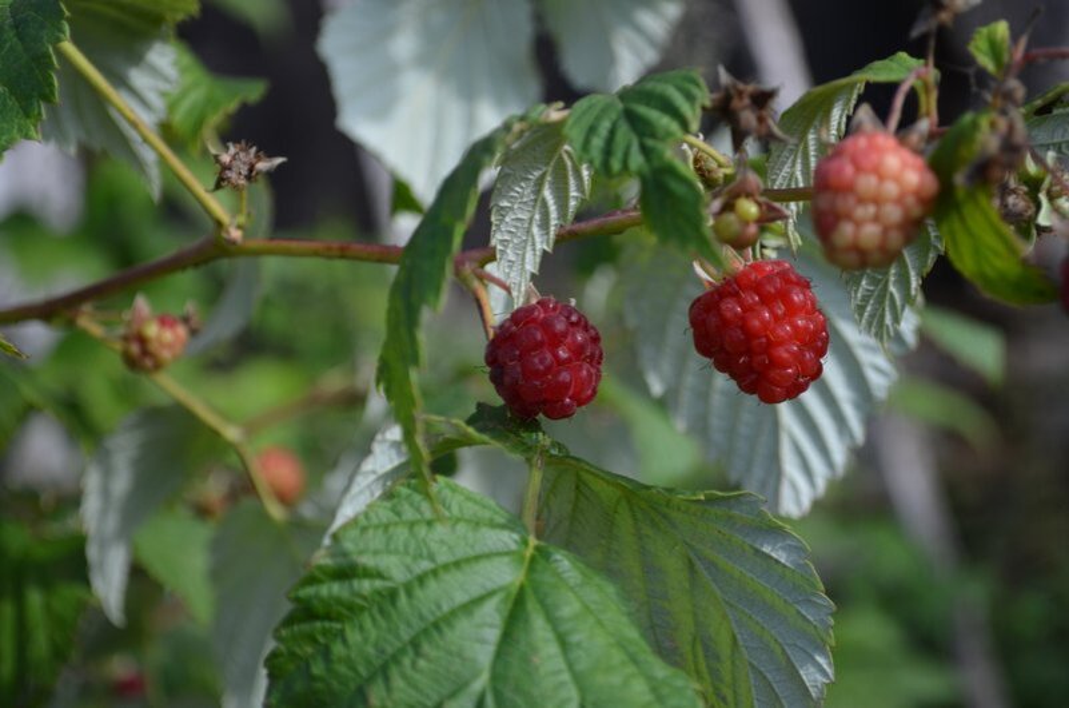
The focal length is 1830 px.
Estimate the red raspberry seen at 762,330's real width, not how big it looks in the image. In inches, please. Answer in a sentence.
Width-wise, the red raspberry seen at 762,330 comes in at 0.6 in.
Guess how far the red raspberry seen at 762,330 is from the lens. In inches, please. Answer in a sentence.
The camera sees the red raspberry seen at 762,330 at a depth of 8.4 in.
